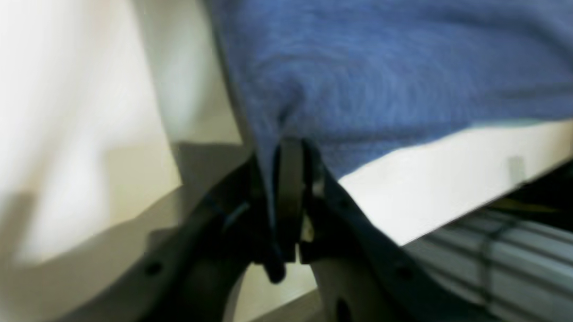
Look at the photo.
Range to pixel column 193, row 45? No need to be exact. roughly 13 cm
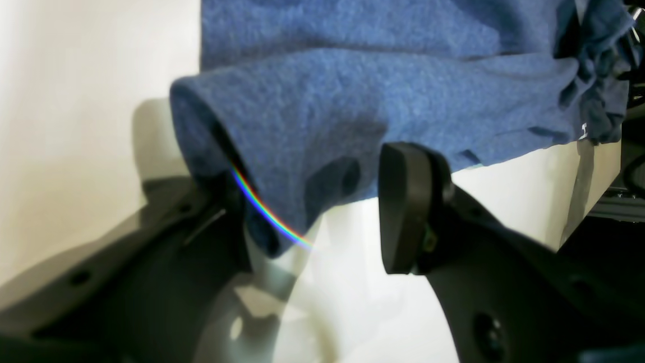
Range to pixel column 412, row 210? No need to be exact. roughly 8 cm
